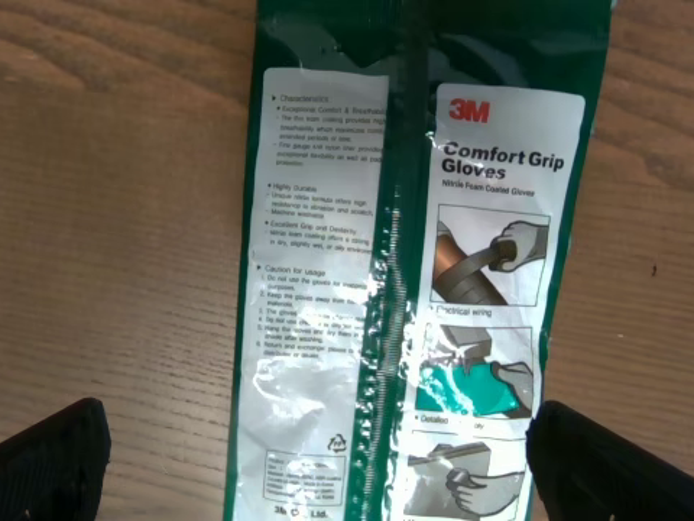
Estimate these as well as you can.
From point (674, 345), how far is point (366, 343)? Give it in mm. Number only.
139
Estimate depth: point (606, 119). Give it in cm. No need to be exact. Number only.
20
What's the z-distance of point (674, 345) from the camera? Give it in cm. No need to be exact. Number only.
22
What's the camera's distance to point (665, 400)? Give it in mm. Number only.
219
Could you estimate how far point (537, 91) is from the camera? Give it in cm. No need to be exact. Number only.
19
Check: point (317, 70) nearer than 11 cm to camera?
no
